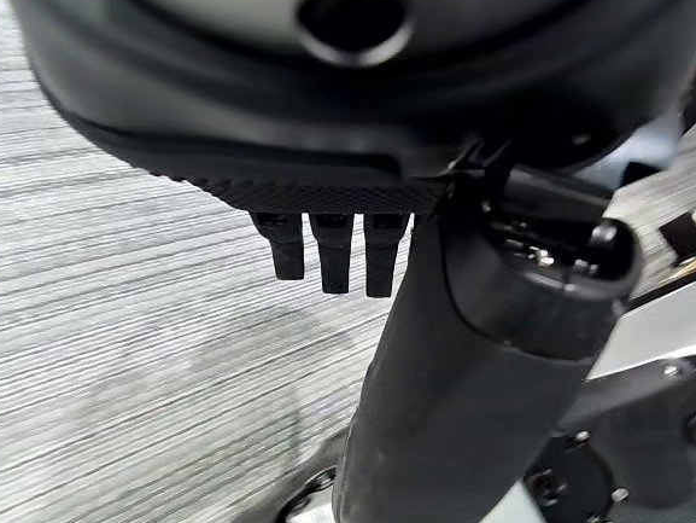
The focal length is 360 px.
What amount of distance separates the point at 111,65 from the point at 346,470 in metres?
0.11

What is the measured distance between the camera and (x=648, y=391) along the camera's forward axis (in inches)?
5.71

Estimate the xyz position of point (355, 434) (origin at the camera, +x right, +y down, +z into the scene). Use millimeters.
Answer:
(2, 49, 101)

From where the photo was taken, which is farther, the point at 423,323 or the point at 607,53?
the point at 423,323

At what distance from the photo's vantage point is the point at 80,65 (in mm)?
50

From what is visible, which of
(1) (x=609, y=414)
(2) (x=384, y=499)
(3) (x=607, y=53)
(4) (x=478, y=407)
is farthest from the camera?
(1) (x=609, y=414)

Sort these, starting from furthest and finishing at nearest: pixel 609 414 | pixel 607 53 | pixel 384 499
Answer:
pixel 609 414, pixel 384 499, pixel 607 53

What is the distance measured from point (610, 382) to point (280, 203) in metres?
0.17

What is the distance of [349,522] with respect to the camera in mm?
114

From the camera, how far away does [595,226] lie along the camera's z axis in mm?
59

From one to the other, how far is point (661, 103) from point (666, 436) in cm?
16.0

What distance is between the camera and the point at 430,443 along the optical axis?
7.8 cm

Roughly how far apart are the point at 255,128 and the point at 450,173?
33 millimetres

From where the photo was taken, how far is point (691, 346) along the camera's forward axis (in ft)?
0.67

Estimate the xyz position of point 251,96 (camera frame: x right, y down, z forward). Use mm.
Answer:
(-13, -22, 51)

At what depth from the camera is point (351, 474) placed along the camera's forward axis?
10.6 centimetres

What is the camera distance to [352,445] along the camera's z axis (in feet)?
0.34

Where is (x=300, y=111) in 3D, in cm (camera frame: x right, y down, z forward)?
(-0.7, -2.1, 5.3)

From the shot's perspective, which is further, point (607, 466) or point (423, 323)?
point (607, 466)

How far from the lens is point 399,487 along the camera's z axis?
92mm

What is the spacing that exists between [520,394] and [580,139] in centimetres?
4.4

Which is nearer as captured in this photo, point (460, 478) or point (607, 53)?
point (607, 53)
